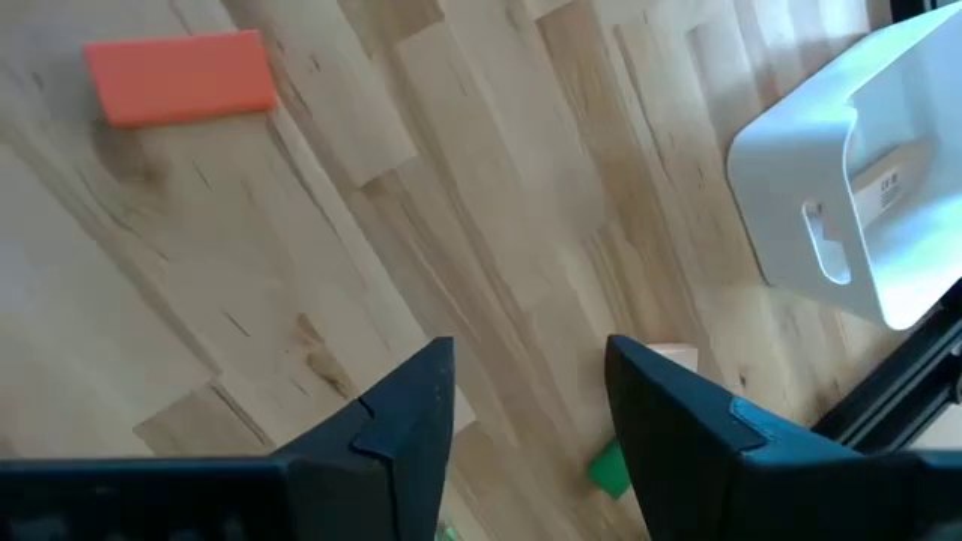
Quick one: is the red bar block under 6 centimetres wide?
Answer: Yep
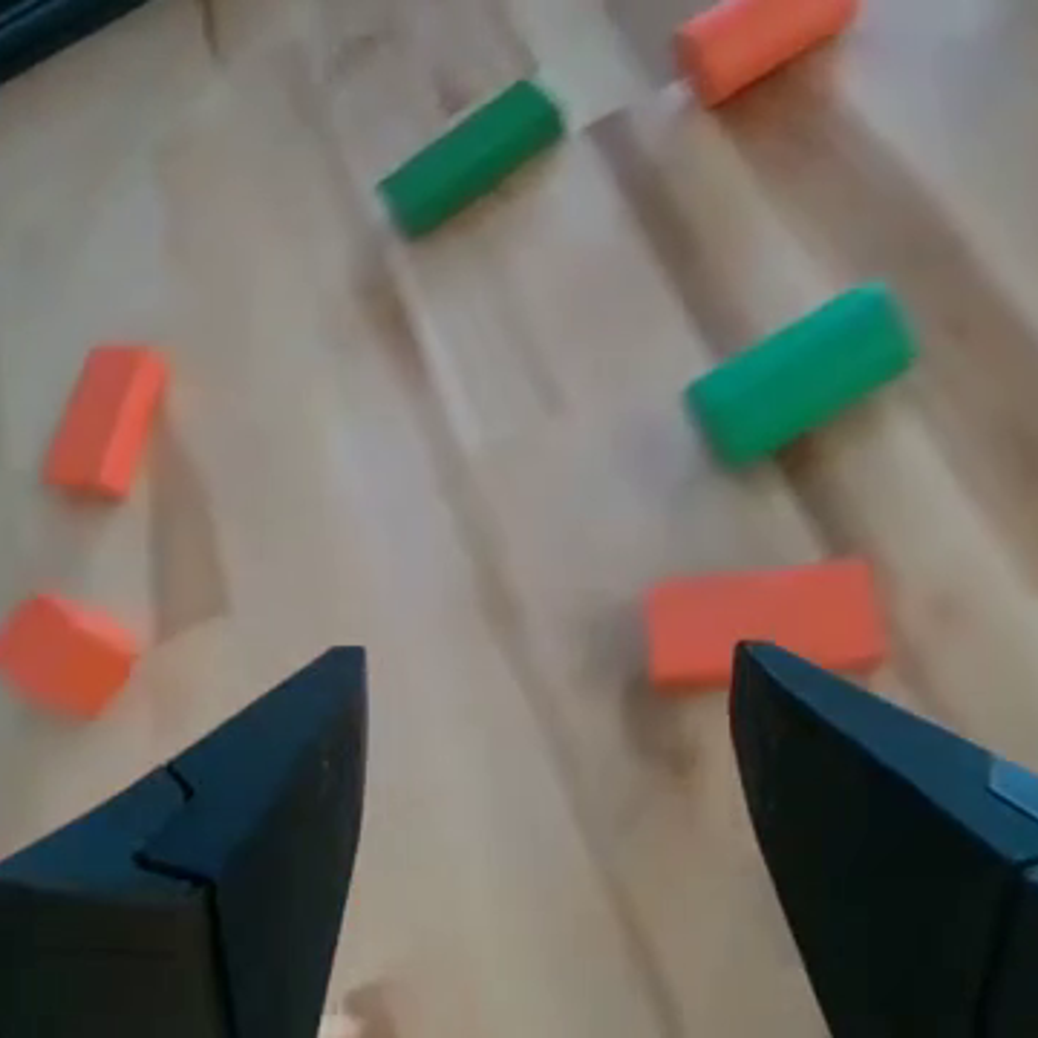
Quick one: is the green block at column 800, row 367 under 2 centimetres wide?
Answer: Nope
